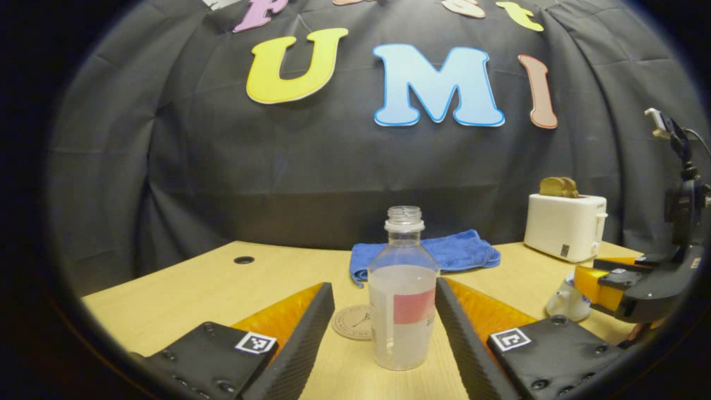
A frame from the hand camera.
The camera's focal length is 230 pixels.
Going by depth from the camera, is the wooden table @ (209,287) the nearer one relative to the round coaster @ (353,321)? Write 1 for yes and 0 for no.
0
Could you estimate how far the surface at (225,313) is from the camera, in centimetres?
~29.4 centimetres
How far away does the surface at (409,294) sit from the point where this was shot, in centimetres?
~16.0 centimetres
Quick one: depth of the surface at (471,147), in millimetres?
~540 millimetres
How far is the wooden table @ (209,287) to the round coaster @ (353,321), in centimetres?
~32.0 centimetres
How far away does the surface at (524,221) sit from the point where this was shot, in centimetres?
~55.0 centimetres
